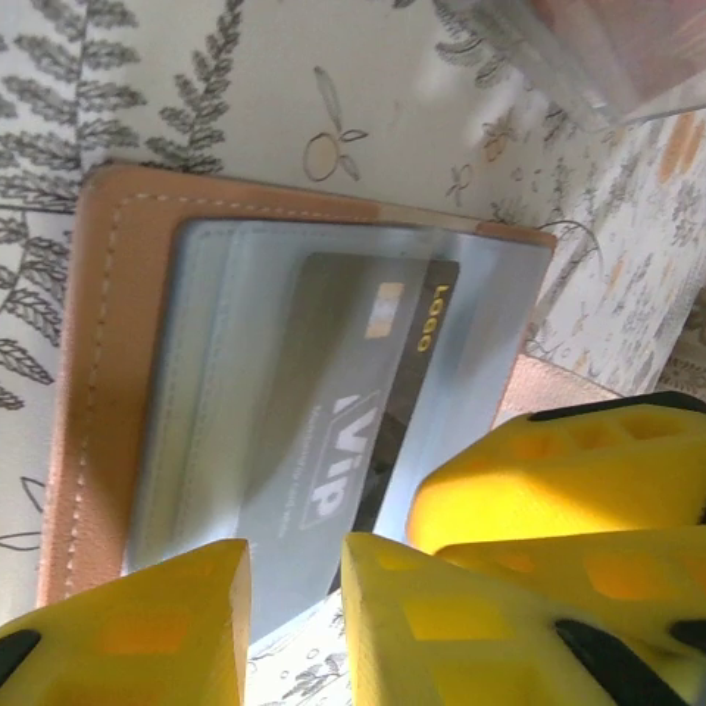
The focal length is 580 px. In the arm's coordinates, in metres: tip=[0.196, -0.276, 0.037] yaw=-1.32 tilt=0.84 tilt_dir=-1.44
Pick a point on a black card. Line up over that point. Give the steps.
Black card: pixel (362, 397)
Spot straight below the gripper: (230, 514)
Offset right in the image ≈ 0.036 m
Offset up in the image ≈ 0.007 m
Image right, in the arm's axes = (cos(yaw), sin(yaw)) = (cos(-1.32), sin(-1.32)) = (0.248, -0.969)
Image up, in the arm's axes = (-sin(yaw), cos(yaw)) = (0.969, 0.248)
Move = offset right × image right + offset up × image up = 0.036 × (0.248, -0.969) + 0.007 × (0.969, 0.248) = (0.016, -0.033) m
New position = tip + move = (0.196, -0.276) + (0.016, -0.033) = (0.212, -0.309) m
Distance to move = √(0.016² + (-0.033)²) = 0.037 m
Lined up already (within 0.02 m)? 0.037 ≥ 0.02, so no
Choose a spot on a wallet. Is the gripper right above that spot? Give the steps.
Wallet: pixel (105, 383)
Spot straight below the gripper: (230, 514)
Offset right in the image ≈ -0.017 m
Offset up in the image ≈ 0.036 m
Image right, in the arm's axes = (cos(yaw), sin(yaw)) = (cos(-1.32), sin(-1.32)) = (0.248, -0.969)
Image up, in the arm's axes = (-sin(yaw), cos(yaw)) = (0.969, 0.248)
Move = offset right × image right + offset up × image up = -0.017 × (0.248, -0.969) + 0.036 × (0.969, 0.248) = (0.031, 0.025) m
New position = tip + move = (0.196, -0.276) + (0.031, 0.025) = (0.227, -0.251) m
Distance to move = √(0.031² + 0.025²) = 0.040 m
Lined up (within 0.02 m)? 0.040 ≥ 0.02, so no
